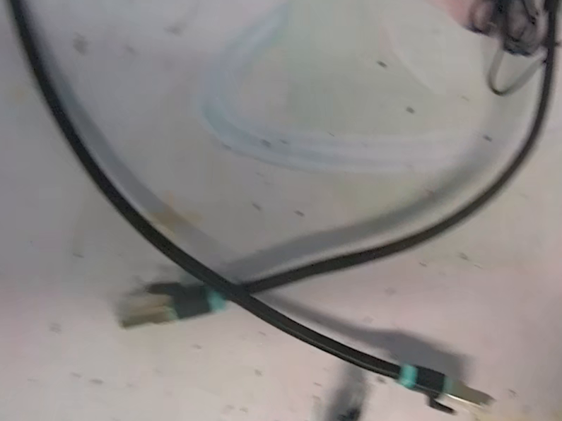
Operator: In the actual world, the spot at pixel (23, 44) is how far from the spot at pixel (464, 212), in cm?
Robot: The distance is about 21.2cm.
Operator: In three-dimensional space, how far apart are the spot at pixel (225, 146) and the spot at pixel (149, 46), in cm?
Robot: Looks like 5.6cm.
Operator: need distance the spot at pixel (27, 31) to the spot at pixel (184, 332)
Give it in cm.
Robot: Around 14.3cm.
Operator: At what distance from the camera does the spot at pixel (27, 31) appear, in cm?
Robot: The spot at pixel (27, 31) sits about 24.6cm away.
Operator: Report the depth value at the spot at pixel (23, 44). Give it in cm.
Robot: The spot at pixel (23, 44) sits about 24.4cm away.
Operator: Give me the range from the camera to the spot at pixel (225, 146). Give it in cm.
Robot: Maybe 24.0cm.
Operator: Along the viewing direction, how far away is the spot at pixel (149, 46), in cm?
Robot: The camera is 25.0cm from the spot at pixel (149, 46).
